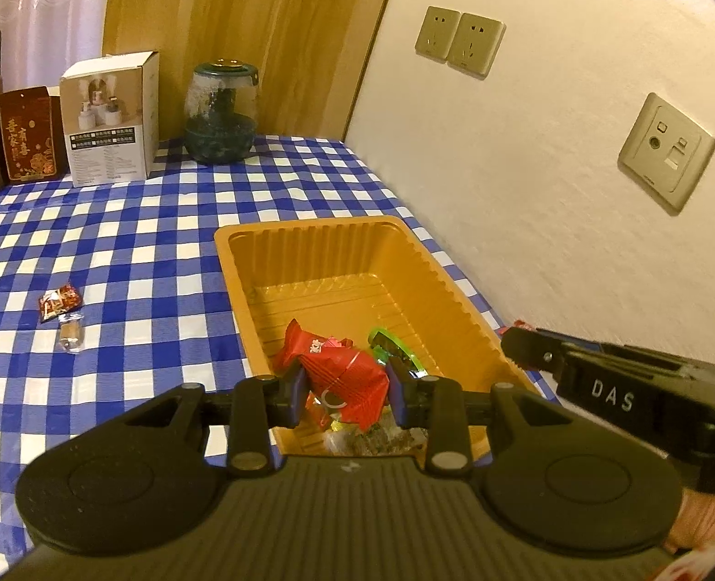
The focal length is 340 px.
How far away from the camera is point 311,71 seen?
21.84 inches

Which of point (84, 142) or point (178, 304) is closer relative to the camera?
point (178, 304)

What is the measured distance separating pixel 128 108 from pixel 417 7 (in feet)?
1.617

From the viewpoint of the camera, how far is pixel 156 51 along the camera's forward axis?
39.0 cm

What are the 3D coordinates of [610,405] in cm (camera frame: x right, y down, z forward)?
(9.0, 4.2, 9.2)

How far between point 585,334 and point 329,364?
31.8 centimetres

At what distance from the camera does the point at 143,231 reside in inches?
14.18

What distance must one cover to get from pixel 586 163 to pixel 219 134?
0.505 meters

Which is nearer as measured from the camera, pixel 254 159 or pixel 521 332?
pixel 521 332

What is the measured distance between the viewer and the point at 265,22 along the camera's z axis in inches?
17.46

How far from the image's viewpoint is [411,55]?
479 mm

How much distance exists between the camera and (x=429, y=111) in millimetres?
477

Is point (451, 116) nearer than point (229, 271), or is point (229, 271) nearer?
point (229, 271)

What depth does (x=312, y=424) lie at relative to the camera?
260 millimetres

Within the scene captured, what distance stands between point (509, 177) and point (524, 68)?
0.476ft

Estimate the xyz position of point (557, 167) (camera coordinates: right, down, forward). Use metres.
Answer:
(0.225, -0.135, 0.317)

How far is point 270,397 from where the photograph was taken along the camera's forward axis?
0.097 meters

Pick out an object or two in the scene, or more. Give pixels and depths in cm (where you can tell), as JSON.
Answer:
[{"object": "dark red printed carton", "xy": [31, 134]}, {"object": "worktop", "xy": [129, 228], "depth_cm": 35.6}, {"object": "dark glass jar", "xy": [221, 115]}, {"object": "white cardboard box", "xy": [109, 123], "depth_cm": 34.0}, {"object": "crinkled red foil snack packet", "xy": [347, 370], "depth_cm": 13.7}, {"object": "ribbed orange plastic tray", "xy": [312, 246], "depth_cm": 35.6}]
